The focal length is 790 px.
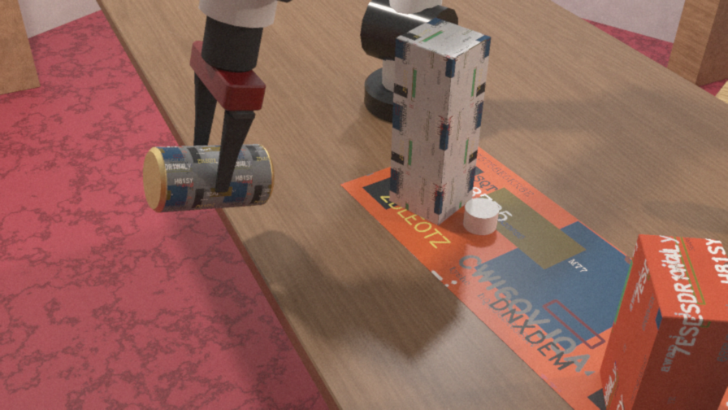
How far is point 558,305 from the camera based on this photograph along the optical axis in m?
0.808

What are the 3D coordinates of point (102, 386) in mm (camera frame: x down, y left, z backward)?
(383, 551, -1665)

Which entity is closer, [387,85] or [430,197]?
[430,197]

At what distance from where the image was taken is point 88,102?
8.578 ft

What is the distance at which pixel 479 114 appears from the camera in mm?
877

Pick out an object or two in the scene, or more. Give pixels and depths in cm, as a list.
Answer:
- box [437, 117]: 83.3 cm
- can [197, 176]: 78.4 cm
- cap [480, 216]: 88.5 cm

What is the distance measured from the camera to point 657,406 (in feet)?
2.032

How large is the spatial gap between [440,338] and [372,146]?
351mm

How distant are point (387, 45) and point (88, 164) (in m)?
1.536

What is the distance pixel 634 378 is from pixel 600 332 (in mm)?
157

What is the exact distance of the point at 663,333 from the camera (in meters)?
0.572

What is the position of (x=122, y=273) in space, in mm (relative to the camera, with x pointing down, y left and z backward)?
(169, 596, -1948)

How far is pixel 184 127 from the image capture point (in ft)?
3.531

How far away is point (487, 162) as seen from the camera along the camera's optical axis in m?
1.017

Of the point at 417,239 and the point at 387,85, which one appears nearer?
the point at 417,239

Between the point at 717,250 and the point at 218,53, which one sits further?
the point at 218,53

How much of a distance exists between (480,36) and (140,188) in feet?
5.263

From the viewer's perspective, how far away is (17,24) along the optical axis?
2.546 meters
